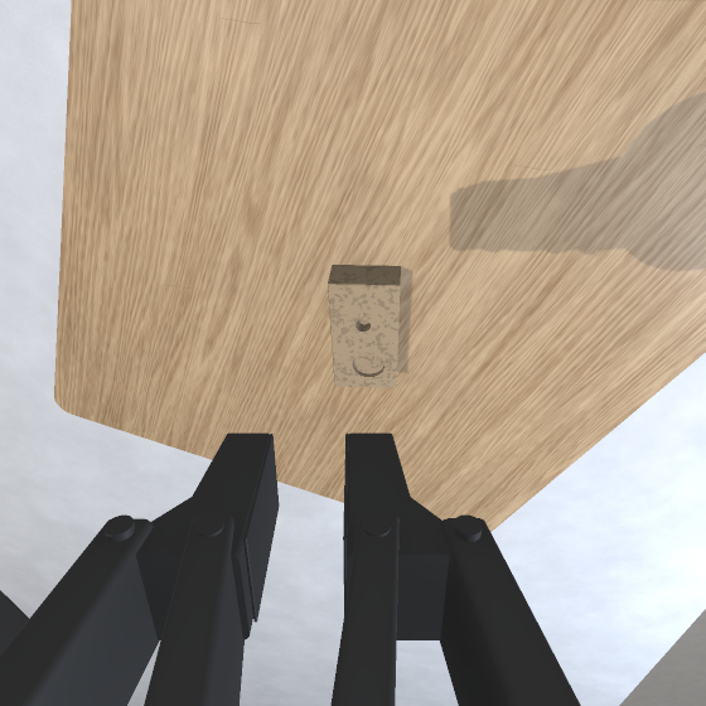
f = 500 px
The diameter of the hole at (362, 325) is 0.9 cm.
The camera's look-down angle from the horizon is 50°.
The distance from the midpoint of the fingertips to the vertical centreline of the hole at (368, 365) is 10.6 cm.
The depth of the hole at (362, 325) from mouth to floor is 0.7 cm.
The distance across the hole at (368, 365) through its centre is 2.0 cm.
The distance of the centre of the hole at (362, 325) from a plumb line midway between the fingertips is 7.6 cm.
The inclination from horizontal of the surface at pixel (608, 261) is 0°.
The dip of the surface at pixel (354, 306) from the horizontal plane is 0°.
